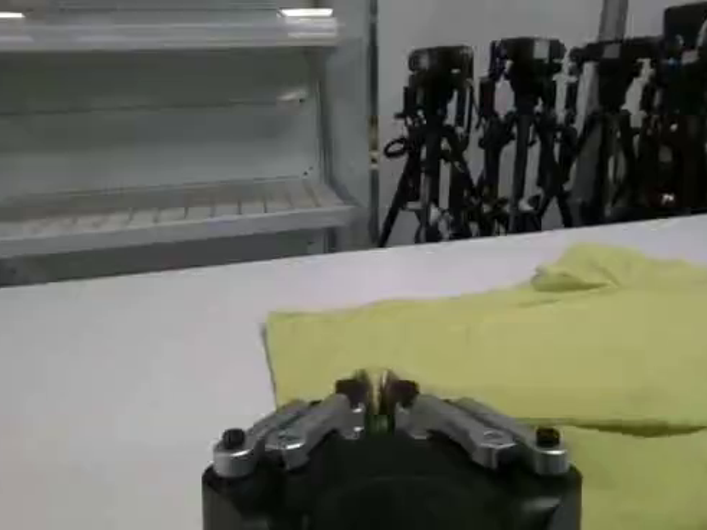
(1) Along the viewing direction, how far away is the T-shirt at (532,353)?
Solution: Approximately 14.1 in.
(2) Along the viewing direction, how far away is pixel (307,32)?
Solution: Approximately 35.4 in.
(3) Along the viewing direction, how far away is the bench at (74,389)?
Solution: Approximately 12.9 in.
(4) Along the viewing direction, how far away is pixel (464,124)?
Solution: Approximately 41.4 in.
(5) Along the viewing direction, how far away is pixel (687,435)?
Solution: Approximately 10.6 in.
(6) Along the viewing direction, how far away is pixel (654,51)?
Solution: Approximately 46.2 in.
